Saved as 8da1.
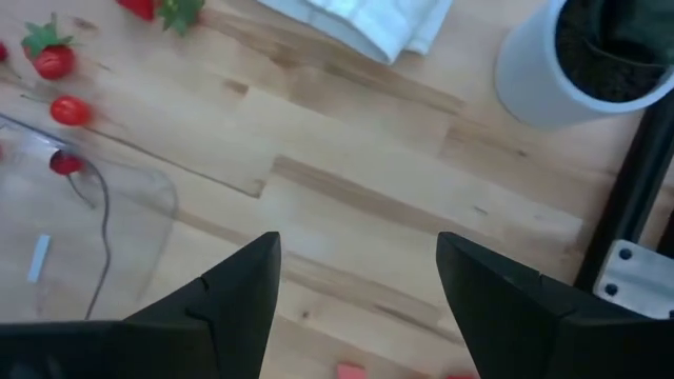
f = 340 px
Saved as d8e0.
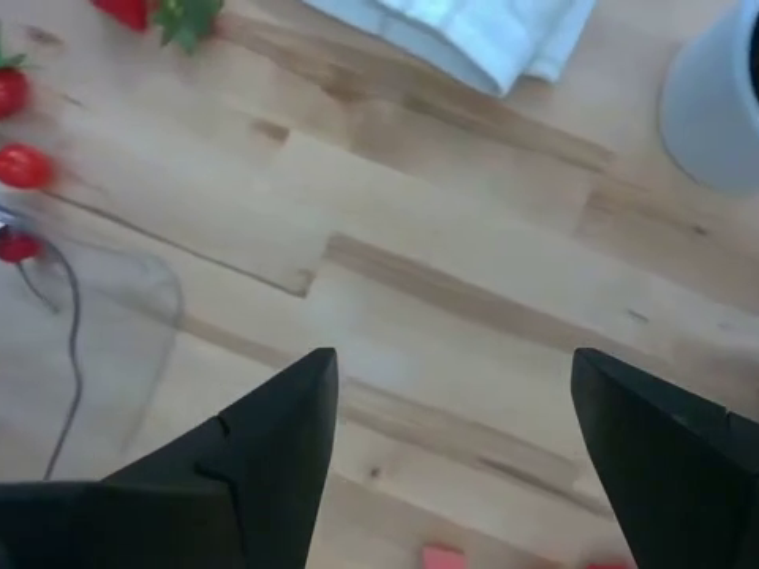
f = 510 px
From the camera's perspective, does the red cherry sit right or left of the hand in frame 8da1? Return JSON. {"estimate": "left"}
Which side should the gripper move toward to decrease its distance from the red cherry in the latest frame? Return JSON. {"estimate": "left"}
